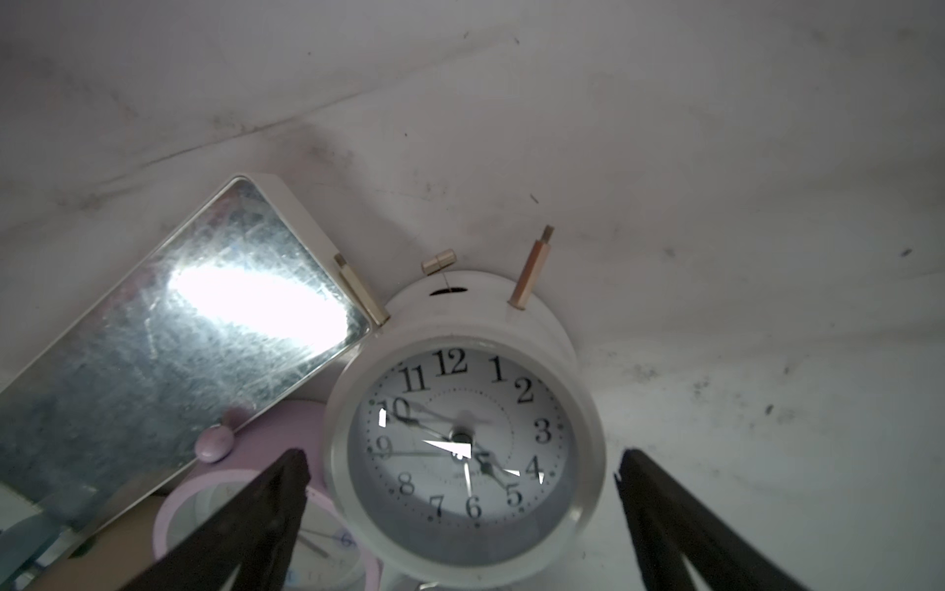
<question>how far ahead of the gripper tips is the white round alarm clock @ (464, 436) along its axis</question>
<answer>10 mm forward.</answer>
